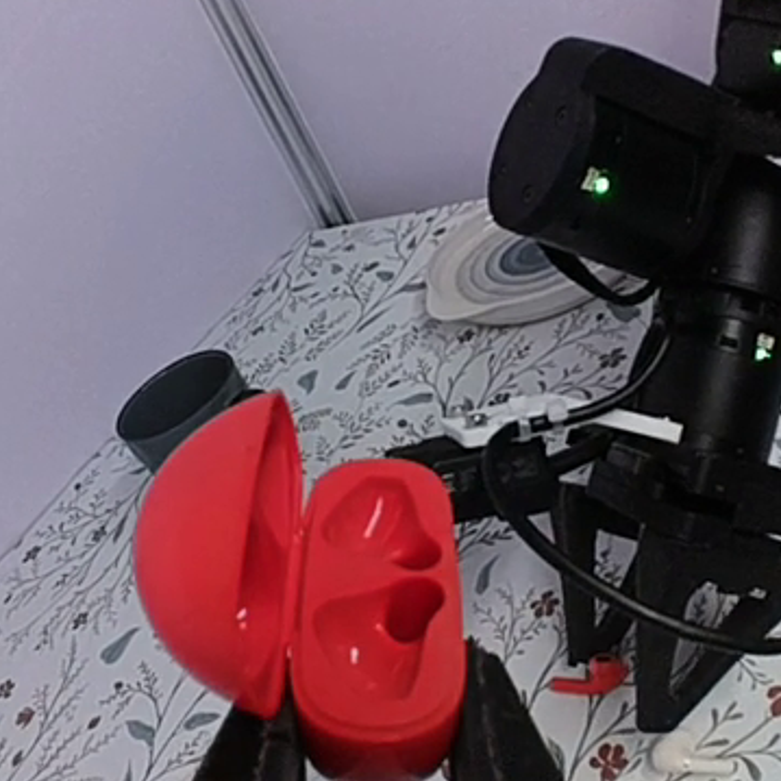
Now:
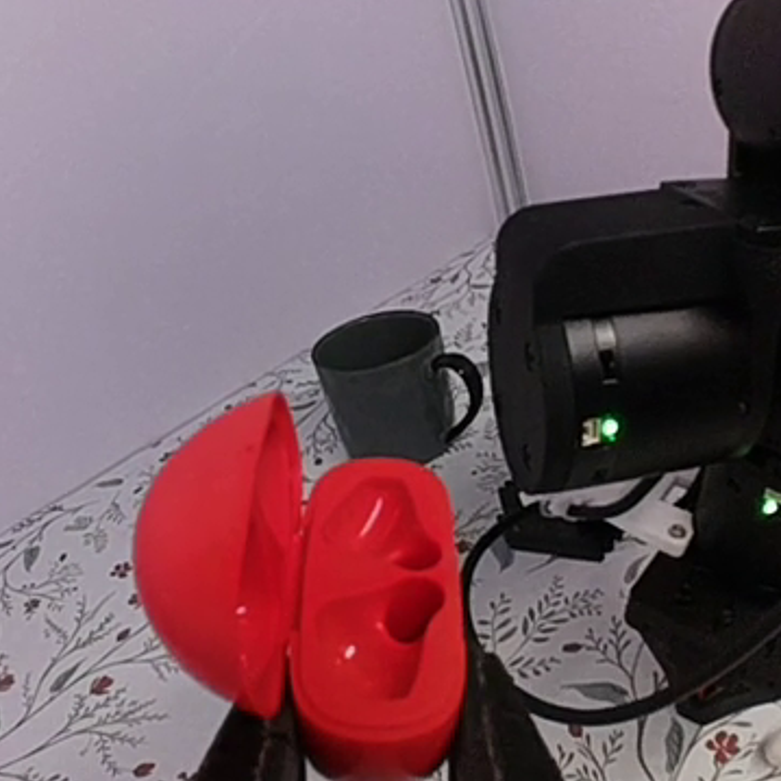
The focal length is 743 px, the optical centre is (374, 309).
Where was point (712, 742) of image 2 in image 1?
[596, 759]
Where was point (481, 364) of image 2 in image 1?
[308, 376]
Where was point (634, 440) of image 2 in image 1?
moved
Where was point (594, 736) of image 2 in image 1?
hidden
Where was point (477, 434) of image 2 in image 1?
[310, 457]
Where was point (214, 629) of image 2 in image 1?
on the gripper
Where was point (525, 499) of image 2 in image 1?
hidden
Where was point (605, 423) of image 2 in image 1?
moved
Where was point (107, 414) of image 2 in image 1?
out of view
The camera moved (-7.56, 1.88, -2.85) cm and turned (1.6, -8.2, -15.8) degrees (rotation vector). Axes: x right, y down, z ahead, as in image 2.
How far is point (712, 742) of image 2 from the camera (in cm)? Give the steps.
Same point in image 1: (596, 759)
Lens distortion: too large to triangulate
Depth: about 25.5 cm
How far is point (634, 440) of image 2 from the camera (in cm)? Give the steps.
Same point in image 1: it moved, so can't triangulate
Depth: about 15.9 cm
